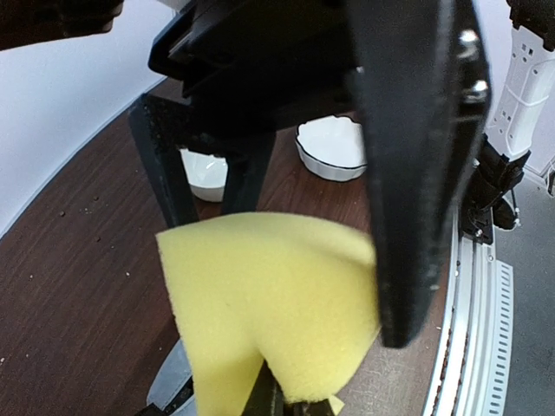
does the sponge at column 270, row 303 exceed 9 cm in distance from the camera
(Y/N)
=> N
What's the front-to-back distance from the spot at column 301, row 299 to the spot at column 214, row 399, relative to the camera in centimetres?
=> approximately 2.3 cm
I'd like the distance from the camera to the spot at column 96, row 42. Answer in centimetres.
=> approximately 43.9 cm
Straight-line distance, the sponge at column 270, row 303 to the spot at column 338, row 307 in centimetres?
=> approximately 1.7 cm
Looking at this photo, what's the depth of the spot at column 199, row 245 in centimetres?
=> approximately 8.1 cm
